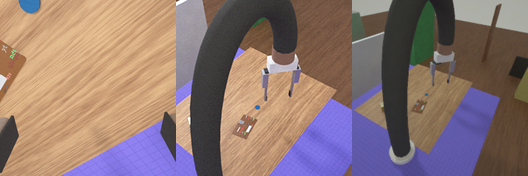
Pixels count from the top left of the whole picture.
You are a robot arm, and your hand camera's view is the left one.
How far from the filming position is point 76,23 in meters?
0.165

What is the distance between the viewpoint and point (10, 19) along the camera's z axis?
16.6 cm

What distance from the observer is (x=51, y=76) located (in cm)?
19.0

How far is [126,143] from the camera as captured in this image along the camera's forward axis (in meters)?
0.229

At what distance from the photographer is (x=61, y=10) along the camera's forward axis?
161 millimetres

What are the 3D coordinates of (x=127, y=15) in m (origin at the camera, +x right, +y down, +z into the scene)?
(0.036, -0.064, 0.160)

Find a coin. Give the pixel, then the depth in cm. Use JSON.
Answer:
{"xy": [30, 5], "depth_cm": 15.8}

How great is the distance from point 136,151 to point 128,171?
0.130 feet

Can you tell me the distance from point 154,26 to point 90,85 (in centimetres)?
8.4

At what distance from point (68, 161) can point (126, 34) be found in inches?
7.14

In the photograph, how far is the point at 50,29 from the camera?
0.168 m

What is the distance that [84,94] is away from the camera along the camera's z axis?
7.82 inches

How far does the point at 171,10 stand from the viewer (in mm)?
157

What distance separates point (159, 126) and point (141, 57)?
9.1 cm

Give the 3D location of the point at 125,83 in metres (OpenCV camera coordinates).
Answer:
(0.039, -0.005, 0.190)

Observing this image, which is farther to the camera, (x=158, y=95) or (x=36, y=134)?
(x=36, y=134)
